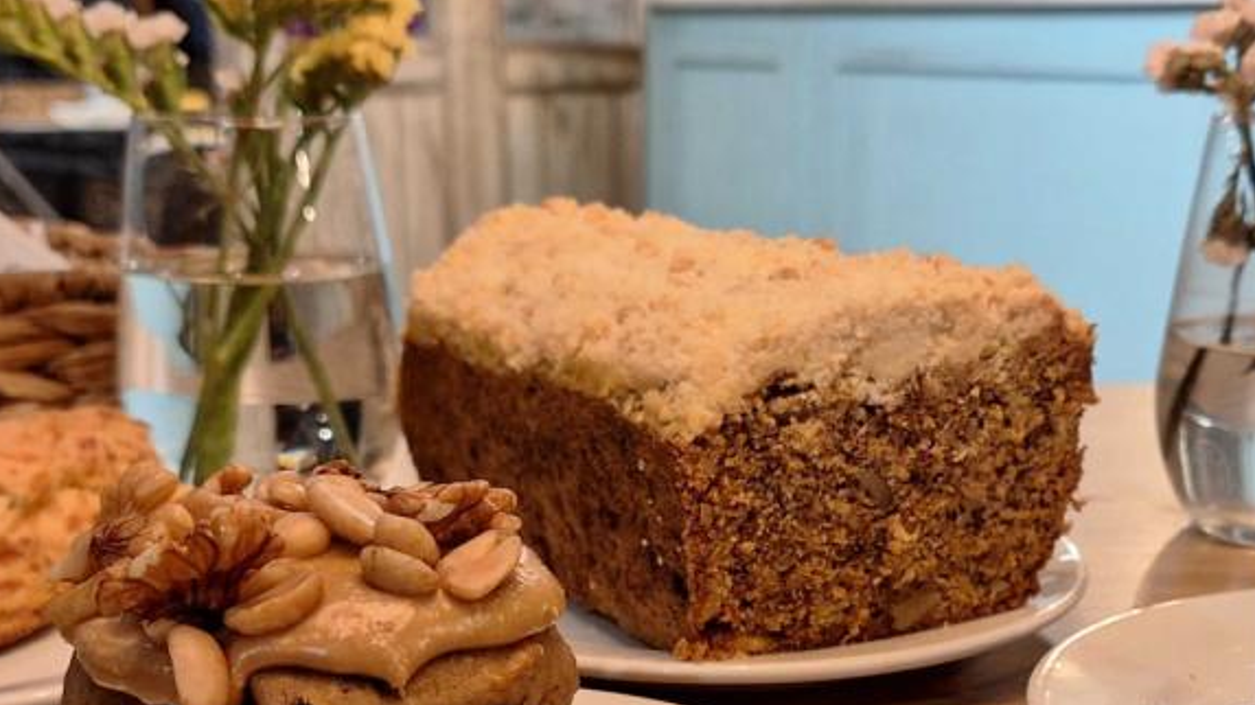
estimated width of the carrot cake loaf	9 centimeters.
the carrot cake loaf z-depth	47 centimeters.
